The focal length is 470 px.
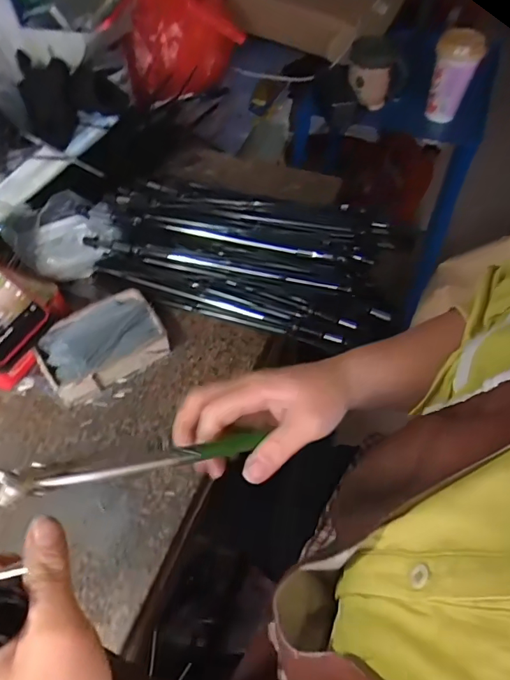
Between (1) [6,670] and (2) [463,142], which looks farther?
(2) [463,142]

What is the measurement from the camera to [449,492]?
251mm

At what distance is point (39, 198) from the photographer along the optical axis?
0.657 metres

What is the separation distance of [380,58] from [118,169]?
59.3 centimetres

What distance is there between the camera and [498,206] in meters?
1.461

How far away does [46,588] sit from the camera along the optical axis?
0.203 metres

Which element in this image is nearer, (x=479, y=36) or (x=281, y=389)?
(x=281, y=389)

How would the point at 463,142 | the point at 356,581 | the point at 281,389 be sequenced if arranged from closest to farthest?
the point at 356,581, the point at 281,389, the point at 463,142

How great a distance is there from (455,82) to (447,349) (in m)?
0.714

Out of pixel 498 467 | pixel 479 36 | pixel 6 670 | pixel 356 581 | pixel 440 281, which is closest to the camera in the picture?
pixel 6 670

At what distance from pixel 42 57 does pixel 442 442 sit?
0.778m

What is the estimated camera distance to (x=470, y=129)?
3.270 feet

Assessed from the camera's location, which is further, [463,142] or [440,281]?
[440,281]

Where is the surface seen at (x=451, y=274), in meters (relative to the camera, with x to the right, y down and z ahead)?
(0.553, -0.184, 1.331)

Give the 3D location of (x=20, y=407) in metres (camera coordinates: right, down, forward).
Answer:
(-0.250, 0.072, 0.503)

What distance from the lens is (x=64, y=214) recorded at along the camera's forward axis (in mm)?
614

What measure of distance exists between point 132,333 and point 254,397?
0.257 meters

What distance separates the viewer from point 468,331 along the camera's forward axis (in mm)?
374

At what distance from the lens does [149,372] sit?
524 mm

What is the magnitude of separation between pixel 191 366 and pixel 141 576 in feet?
0.699

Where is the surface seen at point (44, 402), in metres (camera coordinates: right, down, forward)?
(-0.227, 0.068, 0.508)

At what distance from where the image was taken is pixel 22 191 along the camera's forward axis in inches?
26.42
